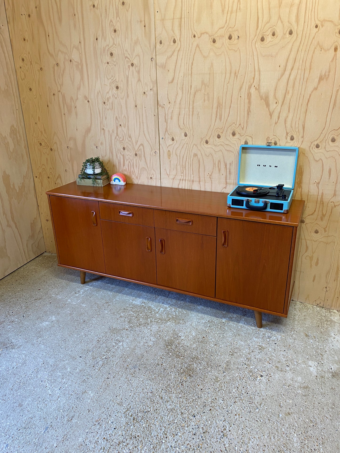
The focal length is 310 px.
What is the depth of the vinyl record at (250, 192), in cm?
201.2
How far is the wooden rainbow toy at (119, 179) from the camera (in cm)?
259.4
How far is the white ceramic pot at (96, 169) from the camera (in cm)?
257.6
